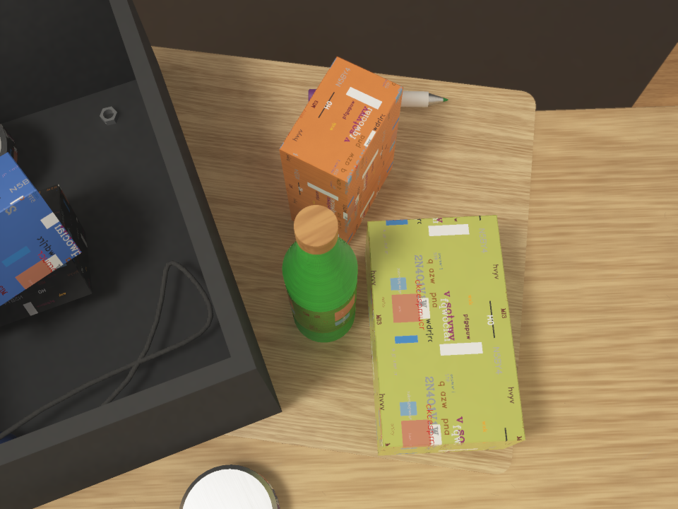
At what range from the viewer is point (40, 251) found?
0.602 meters

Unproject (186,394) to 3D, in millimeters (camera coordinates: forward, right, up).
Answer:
(485, -98, -90)

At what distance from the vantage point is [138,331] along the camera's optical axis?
721 mm

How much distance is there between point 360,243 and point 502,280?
0.164m

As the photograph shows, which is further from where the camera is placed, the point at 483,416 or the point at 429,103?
the point at 429,103

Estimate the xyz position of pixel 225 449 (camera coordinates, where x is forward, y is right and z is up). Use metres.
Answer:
(0.690, -0.104, -0.178)

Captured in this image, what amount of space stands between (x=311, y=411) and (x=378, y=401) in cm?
8.9

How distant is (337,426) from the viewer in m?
0.694

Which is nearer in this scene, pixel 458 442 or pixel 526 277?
pixel 458 442

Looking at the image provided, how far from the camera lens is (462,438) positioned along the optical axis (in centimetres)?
60.0

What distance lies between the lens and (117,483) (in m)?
0.681

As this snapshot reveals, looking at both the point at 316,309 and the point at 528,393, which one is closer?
the point at 316,309

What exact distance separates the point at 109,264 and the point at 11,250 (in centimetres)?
16.0

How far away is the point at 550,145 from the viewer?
789 millimetres

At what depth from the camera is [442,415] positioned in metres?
0.606

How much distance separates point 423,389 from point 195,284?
0.239 meters

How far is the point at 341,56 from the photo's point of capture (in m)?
1.289
